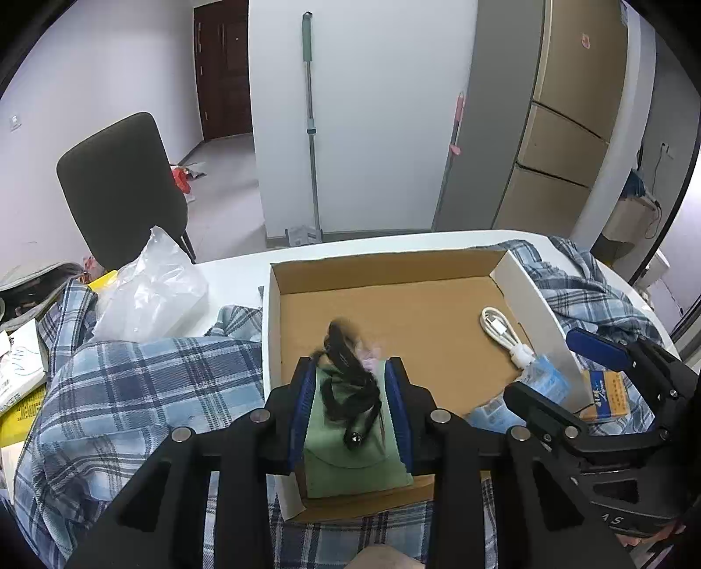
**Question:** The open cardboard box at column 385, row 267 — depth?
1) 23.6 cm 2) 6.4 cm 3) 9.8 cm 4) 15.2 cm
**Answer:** 1) 23.6 cm

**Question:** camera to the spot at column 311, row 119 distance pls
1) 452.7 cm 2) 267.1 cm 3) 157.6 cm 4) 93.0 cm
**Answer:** 4) 93.0 cm

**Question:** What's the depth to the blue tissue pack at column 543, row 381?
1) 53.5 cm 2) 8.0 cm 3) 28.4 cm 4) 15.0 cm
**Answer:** 4) 15.0 cm

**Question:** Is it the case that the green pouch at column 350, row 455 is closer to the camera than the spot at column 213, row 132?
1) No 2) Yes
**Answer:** 2) Yes

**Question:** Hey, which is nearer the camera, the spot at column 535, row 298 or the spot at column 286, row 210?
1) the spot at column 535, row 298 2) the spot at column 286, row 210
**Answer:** 1) the spot at column 535, row 298

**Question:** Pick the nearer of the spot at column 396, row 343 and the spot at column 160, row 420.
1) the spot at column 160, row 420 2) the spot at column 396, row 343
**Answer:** 1) the spot at column 160, row 420

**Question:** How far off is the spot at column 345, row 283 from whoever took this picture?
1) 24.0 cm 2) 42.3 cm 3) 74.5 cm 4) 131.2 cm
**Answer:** 1) 24.0 cm

